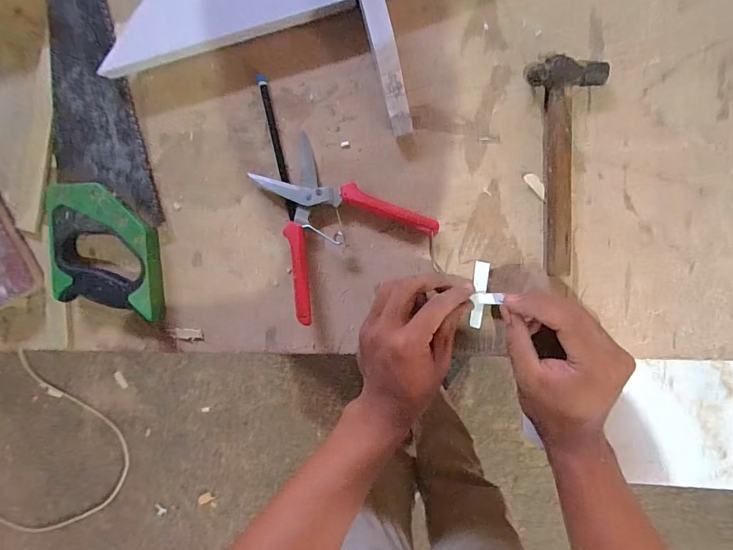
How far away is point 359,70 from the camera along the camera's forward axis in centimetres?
37.5

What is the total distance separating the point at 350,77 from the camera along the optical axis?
378 millimetres

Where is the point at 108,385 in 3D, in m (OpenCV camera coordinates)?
(-0.847, 0.363, 1.300)

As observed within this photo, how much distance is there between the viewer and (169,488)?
132.6 cm

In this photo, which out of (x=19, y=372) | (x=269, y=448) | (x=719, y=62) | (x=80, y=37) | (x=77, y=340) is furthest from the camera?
(x=19, y=372)

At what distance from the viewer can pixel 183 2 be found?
1.211 feet

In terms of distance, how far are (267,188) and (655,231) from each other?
14.15 inches

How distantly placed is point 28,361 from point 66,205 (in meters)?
1.24

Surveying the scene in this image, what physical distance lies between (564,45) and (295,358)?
1.04m

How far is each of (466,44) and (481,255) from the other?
0.19 metres

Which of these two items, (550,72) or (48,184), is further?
(48,184)

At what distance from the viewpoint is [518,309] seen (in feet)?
1.07

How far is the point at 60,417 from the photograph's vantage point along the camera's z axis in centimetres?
136.7

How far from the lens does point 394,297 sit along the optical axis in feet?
1.14

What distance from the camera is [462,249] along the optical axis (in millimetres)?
377

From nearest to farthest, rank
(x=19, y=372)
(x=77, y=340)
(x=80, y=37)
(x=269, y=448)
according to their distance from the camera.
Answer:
(x=80, y=37), (x=77, y=340), (x=269, y=448), (x=19, y=372)

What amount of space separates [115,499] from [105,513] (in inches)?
2.31

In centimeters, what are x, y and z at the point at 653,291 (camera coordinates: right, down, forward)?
(25.7, 1.4, 35.4)

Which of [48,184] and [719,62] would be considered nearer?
[719,62]

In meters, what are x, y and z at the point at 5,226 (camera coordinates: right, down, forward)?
(-0.392, -0.053, 0.429)

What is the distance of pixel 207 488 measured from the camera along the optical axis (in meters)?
1.29

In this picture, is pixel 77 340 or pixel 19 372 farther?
pixel 19 372

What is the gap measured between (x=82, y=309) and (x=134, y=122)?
20.9cm
